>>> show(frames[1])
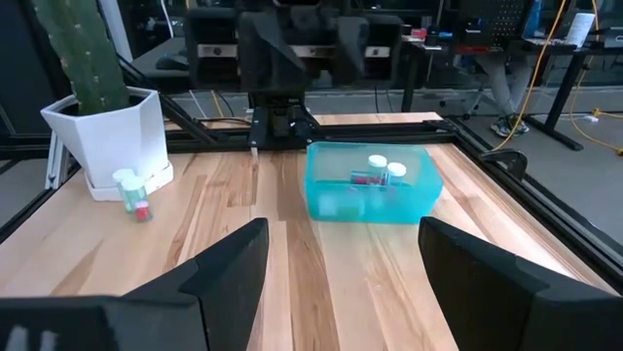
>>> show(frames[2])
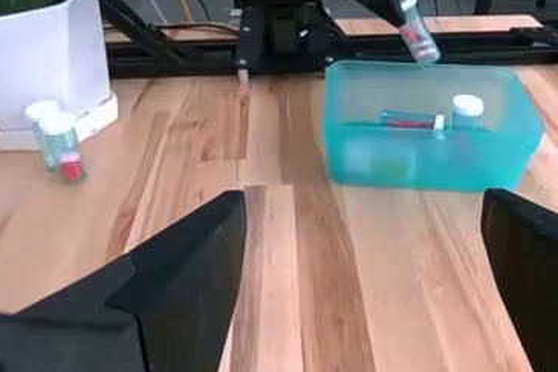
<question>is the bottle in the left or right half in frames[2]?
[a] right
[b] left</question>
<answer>a</answer>
